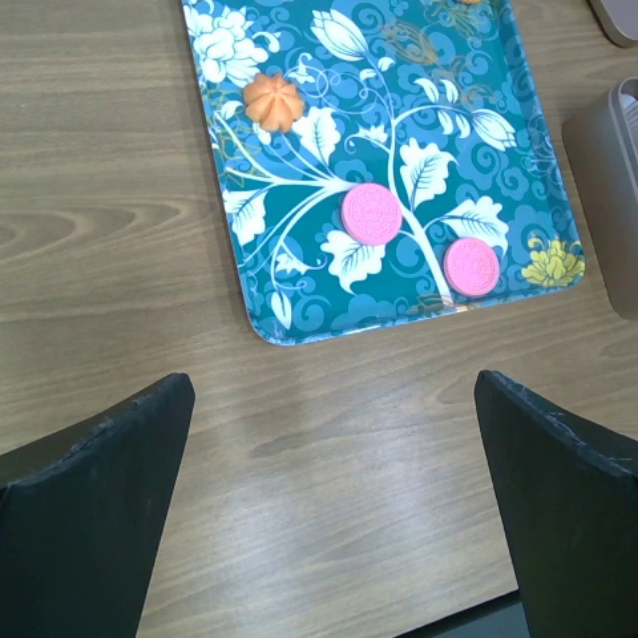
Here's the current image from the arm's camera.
closer to the fingertips — the orange cookie at (273, 103) or the teal flowered tray at (418, 93)?
orange cookie
In reach or out of reach: with a 10 cm straight-line reach from the fingertips, is the pink cookie at (370, 206) within reach? Write 1 for yes and 0 for no.
0
